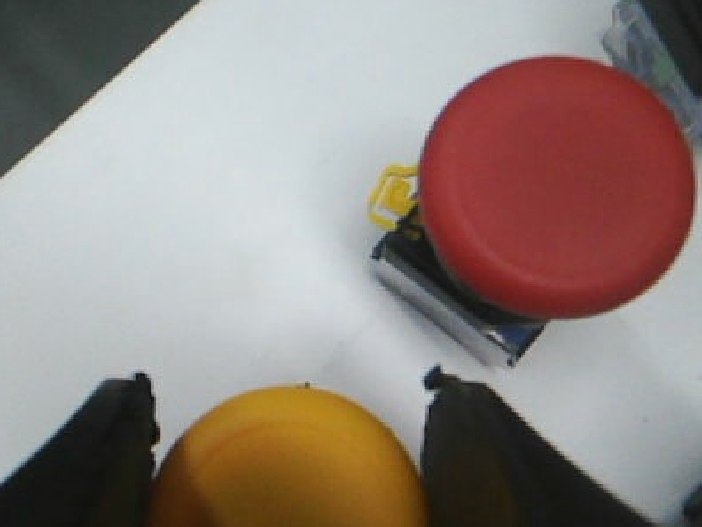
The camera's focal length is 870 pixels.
1. Suppose this picture is shown in an ordinary, unmirrored preview. Does the red button at (557, 164) appear on the left or right side of the yellow button at (288, 524)?
Right.
2. With scissors working down from the picture's top, which of the red button at (557, 164) or the yellow button at (288, 524) do they reach first?
The red button.
3. Compared with the left side of the image, does the right side show more or less of the red button at (557, 164)?
More.
4. If the image were displayed upside down on a monitor, which of the red button at (557, 164) or the yellow button at (288, 524) would a viewer see further down the screen?
The red button.
